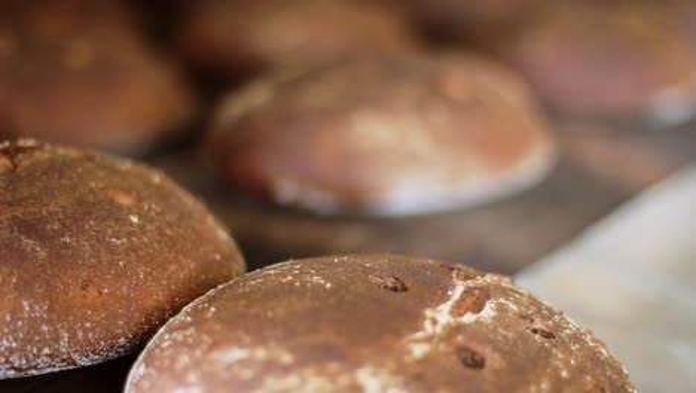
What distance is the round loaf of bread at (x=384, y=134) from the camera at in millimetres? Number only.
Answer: 917
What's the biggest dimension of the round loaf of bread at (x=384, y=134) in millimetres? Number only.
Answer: 230
